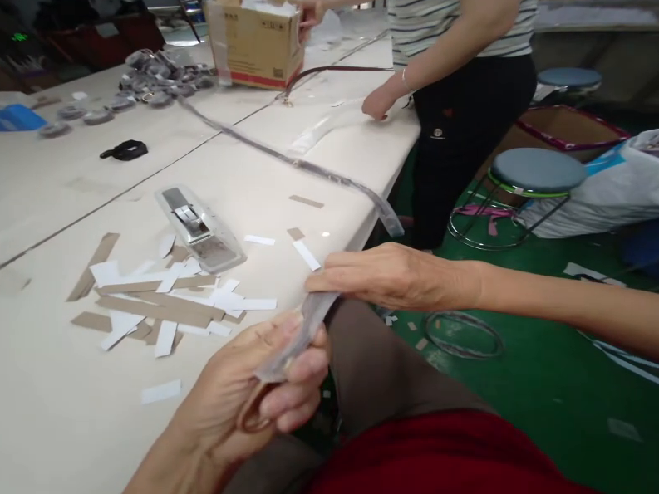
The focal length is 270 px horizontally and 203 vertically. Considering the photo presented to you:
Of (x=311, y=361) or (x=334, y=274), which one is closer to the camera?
(x=311, y=361)

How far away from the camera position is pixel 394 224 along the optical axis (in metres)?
0.594

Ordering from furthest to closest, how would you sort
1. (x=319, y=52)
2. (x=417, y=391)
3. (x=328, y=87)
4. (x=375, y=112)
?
(x=319, y=52) > (x=328, y=87) > (x=375, y=112) > (x=417, y=391)

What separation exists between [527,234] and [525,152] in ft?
1.777

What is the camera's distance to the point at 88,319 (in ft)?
1.361

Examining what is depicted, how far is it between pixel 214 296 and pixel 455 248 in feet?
3.751

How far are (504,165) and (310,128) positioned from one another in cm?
71.8

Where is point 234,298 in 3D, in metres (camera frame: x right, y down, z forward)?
(-0.146, 0.104, 0.418)

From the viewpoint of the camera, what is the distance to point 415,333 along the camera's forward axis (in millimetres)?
1088

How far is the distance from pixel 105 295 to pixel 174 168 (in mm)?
434

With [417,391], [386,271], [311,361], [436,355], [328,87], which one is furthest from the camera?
[436,355]

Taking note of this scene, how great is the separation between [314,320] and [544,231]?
1519 millimetres

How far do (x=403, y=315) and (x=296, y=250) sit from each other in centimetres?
83.1

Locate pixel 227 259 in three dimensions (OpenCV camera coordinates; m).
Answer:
(-0.167, 0.025, 0.436)

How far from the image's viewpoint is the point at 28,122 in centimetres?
87.6

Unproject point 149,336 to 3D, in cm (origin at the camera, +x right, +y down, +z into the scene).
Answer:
(-26.0, 17.0, 39.4)

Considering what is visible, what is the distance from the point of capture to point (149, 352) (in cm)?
37.8

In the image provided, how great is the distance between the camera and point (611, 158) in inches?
38.65

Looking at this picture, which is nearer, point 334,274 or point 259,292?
point 334,274

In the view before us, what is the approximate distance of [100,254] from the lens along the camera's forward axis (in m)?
0.498

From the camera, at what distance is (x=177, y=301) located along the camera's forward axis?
16.56 inches

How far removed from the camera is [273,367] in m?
0.167

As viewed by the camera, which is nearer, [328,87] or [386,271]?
[386,271]
